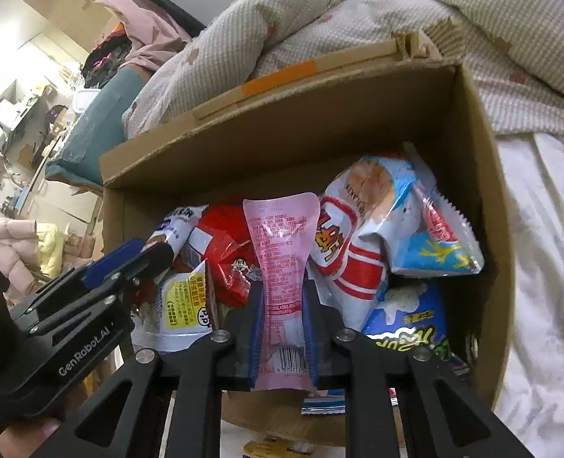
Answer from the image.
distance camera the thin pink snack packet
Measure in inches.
5.2 inches
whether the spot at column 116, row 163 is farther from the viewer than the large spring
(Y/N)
I'd need a view that shows the large spring, and this one doesn't.
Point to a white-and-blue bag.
column 410, row 223
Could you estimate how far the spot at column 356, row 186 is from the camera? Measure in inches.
5.4 inches
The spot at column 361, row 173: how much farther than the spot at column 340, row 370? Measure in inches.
2.9 inches
